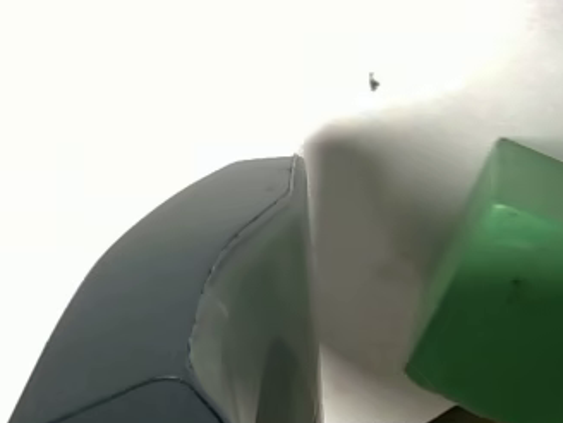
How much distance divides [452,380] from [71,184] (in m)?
0.114

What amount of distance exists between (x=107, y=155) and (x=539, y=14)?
4.28 inches

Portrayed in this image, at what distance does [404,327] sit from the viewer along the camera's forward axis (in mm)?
167

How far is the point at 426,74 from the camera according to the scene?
0.471 ft

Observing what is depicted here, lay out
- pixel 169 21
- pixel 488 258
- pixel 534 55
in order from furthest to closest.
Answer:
pixel 169 21
pixel 534 55
pixel 488 258

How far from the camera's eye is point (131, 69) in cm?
16.5

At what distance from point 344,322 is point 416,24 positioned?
0.076m

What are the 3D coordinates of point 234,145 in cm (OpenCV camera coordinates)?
(-1.1, -1.6, 16.4)

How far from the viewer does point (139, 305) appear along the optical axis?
86 mm

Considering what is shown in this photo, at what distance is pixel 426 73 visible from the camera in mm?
143

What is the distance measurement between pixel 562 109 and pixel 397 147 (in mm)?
35

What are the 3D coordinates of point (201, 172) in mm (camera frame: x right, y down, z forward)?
(-20, -10, 169)

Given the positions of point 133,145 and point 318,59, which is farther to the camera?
point 133,145

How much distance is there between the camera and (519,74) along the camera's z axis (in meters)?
0.138

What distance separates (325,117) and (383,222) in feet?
0.093

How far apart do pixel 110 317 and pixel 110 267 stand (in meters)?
0.011

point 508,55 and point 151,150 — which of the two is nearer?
point 508,55

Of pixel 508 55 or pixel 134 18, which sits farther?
pixel 134 18

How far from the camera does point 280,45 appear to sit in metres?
0.151

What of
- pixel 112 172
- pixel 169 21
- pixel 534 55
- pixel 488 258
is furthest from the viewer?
pixel 112 172

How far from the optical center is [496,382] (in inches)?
4.67

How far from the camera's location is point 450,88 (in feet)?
0.469

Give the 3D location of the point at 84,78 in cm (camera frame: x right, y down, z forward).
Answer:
(-4.9, -3.3, 16.9)
